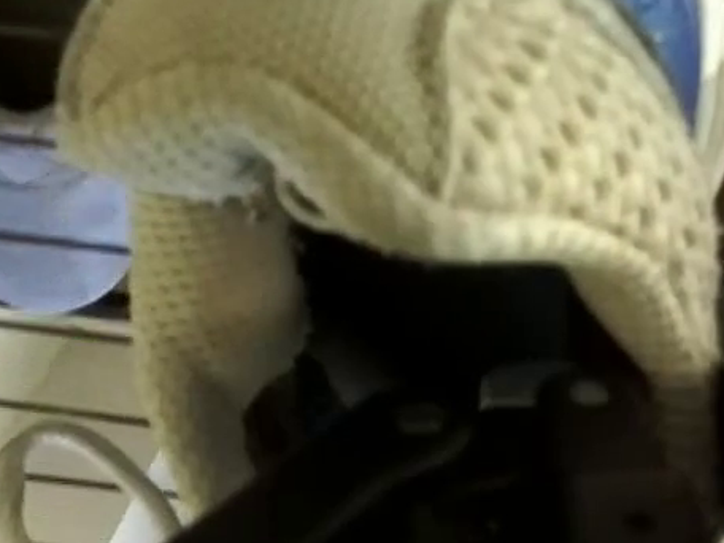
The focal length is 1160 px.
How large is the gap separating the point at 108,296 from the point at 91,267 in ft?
0.112

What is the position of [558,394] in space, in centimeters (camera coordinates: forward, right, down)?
(12.8, 2.2, 1.3)

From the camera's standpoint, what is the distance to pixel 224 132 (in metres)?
0.112

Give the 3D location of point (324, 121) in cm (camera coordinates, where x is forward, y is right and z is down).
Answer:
(10.7, -0.3, -1.4)

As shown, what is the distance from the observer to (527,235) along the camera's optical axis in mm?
112

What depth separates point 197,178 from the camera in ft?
0.396

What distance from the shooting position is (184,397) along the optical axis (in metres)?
0.153

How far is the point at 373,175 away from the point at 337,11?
17mm

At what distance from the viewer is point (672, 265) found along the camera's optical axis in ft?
0.413

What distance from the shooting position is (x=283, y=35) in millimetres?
109

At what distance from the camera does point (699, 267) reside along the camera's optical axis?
130 mm

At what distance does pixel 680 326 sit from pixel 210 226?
5.7 centimetres

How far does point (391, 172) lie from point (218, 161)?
21 millimetres

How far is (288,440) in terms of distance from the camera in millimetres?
159

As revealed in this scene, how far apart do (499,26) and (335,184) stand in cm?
2.3

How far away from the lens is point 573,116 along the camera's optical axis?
0.114m

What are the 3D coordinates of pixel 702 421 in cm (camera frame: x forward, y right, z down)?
(13.7, 4.1, 1.8)
